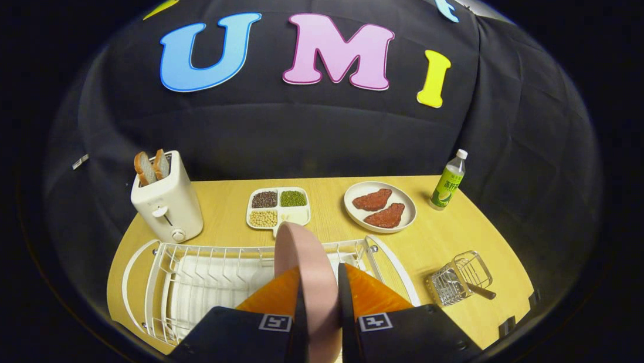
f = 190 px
**Give an estimate of the distance between the toaster seen at (169, 204) and the bottle seen at (449, 183). Measure in mm.**
672 mm

**Work out how far the bottle seen at (449, 183) is from the camera's viewpoint. Measure in mm.**
455 mm

**At what distance from the camera does the toaster seen at (169, 204) appear? Measure in mm.**
274 mm

